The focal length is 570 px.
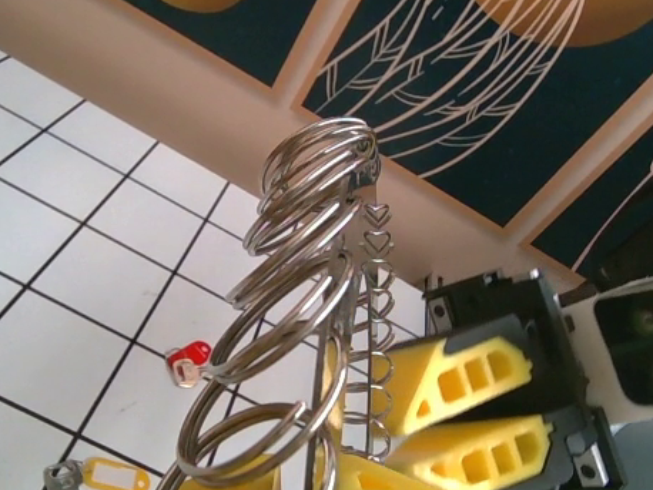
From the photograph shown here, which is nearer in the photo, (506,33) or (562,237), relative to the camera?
(506,33)

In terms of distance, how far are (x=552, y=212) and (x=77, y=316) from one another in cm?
57.7

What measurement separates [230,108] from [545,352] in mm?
583

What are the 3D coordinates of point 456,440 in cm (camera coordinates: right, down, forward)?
(4.7, 7.1, 20.2)

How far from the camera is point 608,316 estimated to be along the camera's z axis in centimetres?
20.9

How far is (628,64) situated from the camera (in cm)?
63.0

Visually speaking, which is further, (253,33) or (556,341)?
(253,33)

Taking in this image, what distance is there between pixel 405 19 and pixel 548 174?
0.255 m

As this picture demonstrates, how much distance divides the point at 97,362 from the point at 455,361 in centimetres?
33.7

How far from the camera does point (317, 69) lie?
2.244ft

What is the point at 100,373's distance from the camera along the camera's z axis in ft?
1.432

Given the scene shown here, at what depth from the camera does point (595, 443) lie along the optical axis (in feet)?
0.742

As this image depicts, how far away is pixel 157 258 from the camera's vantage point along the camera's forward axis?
1.829ft

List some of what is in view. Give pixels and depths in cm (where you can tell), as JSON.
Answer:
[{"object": "keyring", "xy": [308, 291]}, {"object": "yellow tag", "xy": [116, 475], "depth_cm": 38.5}, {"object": "red tag", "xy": [188, 352], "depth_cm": 48.9}]

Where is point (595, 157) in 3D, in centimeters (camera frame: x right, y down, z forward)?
(31.6, -10.3, 69.0)

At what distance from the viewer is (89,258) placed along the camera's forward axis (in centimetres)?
51.2

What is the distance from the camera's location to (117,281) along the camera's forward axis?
512mm

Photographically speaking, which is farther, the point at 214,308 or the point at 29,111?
the point at 29,111
